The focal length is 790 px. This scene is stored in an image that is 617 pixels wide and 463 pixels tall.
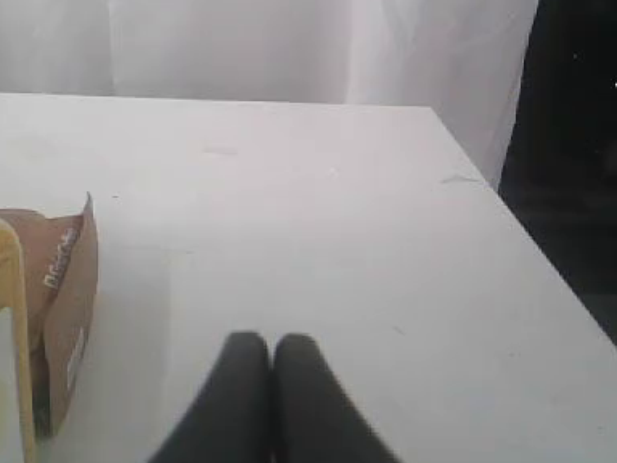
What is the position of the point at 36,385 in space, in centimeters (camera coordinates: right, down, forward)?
(-12.0, 6.7, 34.8)

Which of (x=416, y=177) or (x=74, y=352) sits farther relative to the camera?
(x=416, y=177)

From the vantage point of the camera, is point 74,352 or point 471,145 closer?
point 74,352

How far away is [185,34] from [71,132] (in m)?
0.20

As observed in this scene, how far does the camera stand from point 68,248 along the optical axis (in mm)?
392

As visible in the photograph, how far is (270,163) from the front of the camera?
0.62 meters

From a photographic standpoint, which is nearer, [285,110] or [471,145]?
[285,110]

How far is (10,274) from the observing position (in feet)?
0.87

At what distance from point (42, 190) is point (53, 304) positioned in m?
0.22

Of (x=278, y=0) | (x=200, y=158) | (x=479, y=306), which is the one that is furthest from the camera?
(x=278, y=0)

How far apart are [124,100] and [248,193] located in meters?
0.20

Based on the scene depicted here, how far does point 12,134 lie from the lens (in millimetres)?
625

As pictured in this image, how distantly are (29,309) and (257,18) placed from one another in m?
0.51

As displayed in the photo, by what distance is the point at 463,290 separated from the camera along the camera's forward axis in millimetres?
490

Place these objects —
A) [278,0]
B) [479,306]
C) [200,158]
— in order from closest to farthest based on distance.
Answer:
[479,306] < [200,158] < [278,0]

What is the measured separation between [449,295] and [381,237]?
7.1 centimetres

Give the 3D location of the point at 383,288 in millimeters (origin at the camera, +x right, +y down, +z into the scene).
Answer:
(45, 34, 485)

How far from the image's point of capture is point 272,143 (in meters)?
0.65

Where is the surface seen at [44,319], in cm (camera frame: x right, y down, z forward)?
(-11.7, 3.9, 35.0)

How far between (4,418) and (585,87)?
1510 millimetres

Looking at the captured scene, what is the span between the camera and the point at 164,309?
1.471ft

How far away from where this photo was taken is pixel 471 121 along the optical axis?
2.916 feet

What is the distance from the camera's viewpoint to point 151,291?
0.46m
